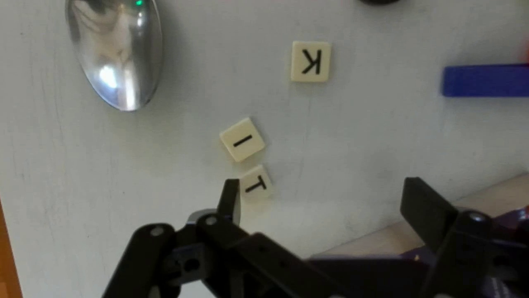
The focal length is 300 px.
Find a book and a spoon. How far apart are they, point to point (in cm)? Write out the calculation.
Book: at (388, 241), depth ≈ 17.2 cm
Spoon: at (118, 49), depth ≈ 12.5 cm
Difference across the image ≈ 16.0 cm
Depth difference = 17.2 − 12.5 = 4.7 cm
Straight-line distance = √(difference across the image² + depth difference²) = √(16.0² + 4.7²) = 16.7 cm
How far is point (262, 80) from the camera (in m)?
0.153
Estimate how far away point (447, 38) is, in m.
0.148
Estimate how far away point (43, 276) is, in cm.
19.3
